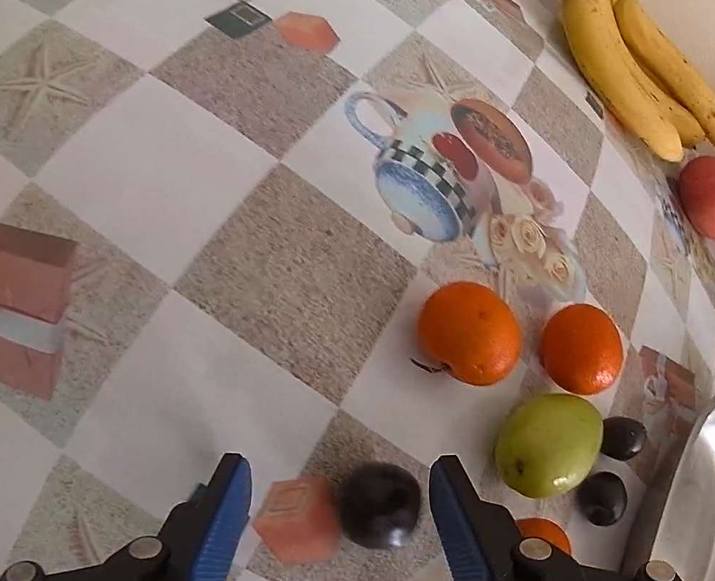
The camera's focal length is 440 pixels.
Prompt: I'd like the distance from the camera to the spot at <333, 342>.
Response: 14.7 centimetres.

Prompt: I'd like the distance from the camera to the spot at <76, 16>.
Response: 13.7 centimetres.

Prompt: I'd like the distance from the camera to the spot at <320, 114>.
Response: 17.0 centimetres.

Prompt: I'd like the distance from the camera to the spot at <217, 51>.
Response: 15.9 centimetres.

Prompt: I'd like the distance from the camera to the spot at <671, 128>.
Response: 26.9 centimetres.

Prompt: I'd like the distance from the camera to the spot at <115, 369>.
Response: 11.6 centimetres.

